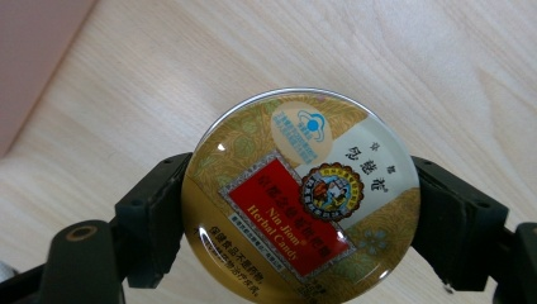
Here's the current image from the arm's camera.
* **required jaw opening for the red label at [304, 238]:** 13 mm
